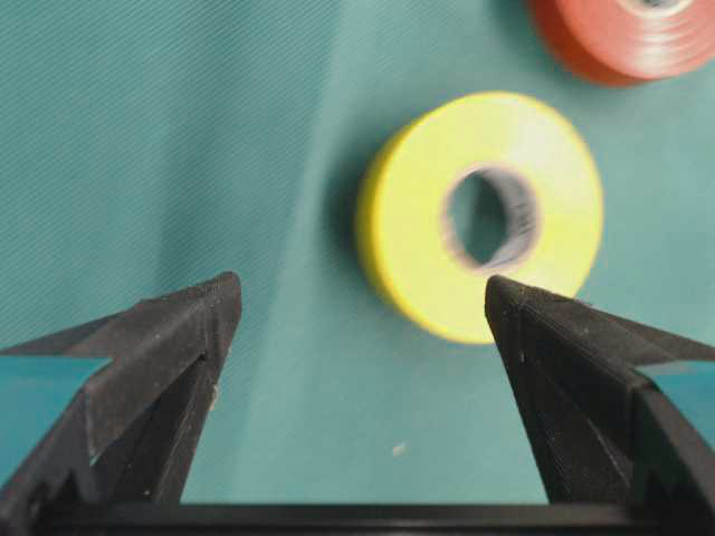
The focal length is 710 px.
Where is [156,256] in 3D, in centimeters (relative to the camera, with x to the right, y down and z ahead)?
(-5.5, -0.2, 20.7)

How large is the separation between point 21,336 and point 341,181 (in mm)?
103

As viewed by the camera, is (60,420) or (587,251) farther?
(587,251)

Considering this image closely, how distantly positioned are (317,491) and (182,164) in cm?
10.9

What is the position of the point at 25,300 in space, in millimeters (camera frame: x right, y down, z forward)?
(-89, 11, 198)

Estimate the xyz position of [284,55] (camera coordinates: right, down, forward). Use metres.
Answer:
(-0.018, -0.063, 0.214)

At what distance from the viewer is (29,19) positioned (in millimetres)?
195

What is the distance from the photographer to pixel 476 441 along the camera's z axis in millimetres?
237

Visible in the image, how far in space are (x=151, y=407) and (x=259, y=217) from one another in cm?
8.7

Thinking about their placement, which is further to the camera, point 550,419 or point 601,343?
point 550,419

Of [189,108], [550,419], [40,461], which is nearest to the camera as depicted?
[40,461]

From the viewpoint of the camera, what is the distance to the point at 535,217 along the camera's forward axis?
0.724 feet

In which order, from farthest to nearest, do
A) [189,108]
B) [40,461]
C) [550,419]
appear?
[189,108]
[550,419]
[40,461]

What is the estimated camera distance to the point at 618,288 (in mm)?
248

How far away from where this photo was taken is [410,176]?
0.681 feet

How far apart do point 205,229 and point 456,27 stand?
0.10m

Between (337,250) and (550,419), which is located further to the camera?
(337,250)

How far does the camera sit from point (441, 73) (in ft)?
0.75

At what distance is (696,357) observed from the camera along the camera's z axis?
4.00 inches

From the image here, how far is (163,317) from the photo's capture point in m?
0.13

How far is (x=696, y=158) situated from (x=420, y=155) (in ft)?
0.37

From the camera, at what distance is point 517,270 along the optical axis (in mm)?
218

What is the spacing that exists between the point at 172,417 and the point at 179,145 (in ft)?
0.32
